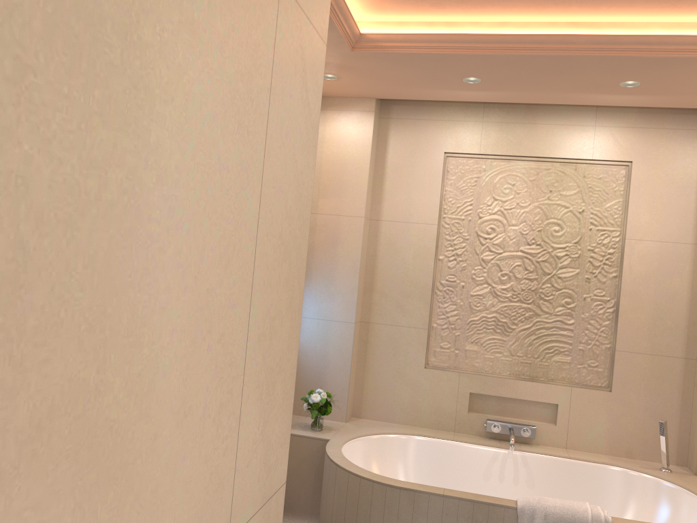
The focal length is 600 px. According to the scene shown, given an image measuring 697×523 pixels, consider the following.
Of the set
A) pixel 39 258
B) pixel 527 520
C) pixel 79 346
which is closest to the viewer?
pixel 39 258

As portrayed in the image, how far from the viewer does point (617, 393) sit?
3442 millimetres

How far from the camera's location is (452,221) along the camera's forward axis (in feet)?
12.1

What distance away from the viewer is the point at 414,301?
12.2 feet

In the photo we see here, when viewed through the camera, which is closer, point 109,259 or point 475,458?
point 109,259

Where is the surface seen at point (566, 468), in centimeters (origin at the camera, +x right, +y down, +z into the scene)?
(120, 114, 333)

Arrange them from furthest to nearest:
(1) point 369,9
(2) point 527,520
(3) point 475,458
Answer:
1. (3) point 475,458
2. (1) point 369,9
3. (2) point 527,520

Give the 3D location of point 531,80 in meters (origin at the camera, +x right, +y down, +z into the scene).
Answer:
(0.93, -0.92, 3.06)

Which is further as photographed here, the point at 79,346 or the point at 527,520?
the point at 527,520

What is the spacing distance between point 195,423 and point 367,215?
3.19 meters

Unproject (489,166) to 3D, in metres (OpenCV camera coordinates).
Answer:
(0.85, -0.57, 3.65)

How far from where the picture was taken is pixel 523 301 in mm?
3591

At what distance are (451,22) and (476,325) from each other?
1.74 meters

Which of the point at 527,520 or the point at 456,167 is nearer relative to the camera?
the point at 527,520

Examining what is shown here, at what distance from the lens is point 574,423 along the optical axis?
3.49 m

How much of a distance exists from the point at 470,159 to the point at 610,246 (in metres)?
0.96

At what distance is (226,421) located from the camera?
2.09ft

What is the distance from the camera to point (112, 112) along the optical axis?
40 centimetres

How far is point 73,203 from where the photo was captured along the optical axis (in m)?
0.37

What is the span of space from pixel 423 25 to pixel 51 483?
2.79 meters

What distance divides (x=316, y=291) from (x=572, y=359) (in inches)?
61.5

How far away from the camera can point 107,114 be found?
40cm

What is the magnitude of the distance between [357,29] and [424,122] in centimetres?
107
